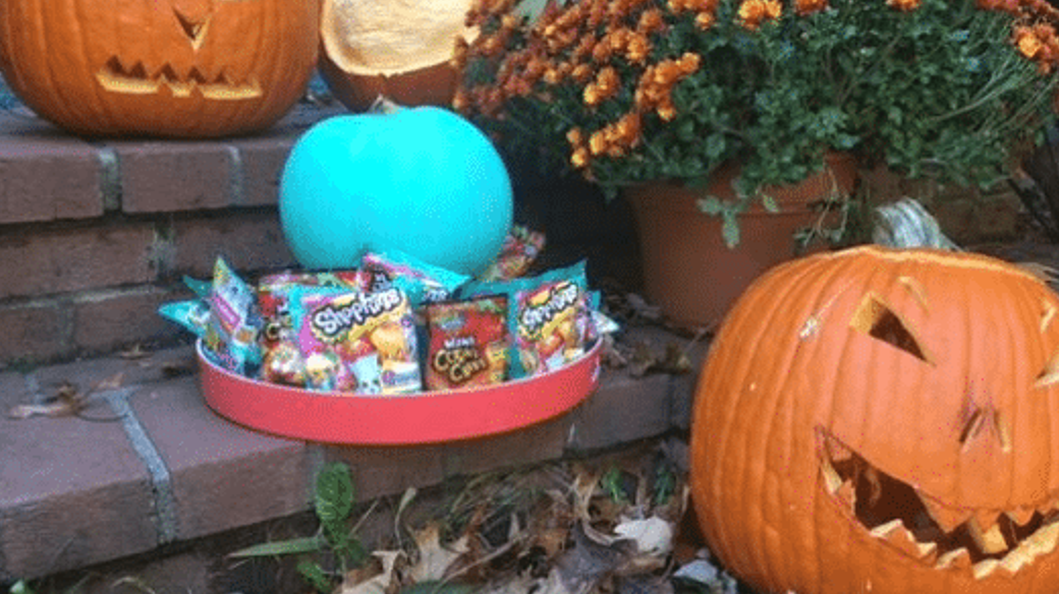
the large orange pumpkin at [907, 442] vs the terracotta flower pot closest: The large orange pumpkin.
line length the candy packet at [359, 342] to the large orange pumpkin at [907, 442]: 47 centimetres.
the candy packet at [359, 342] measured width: 11 centimetres.
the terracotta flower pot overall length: 23 centimetres.
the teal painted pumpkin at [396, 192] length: 22 centimetres.
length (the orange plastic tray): 33 centimetres.
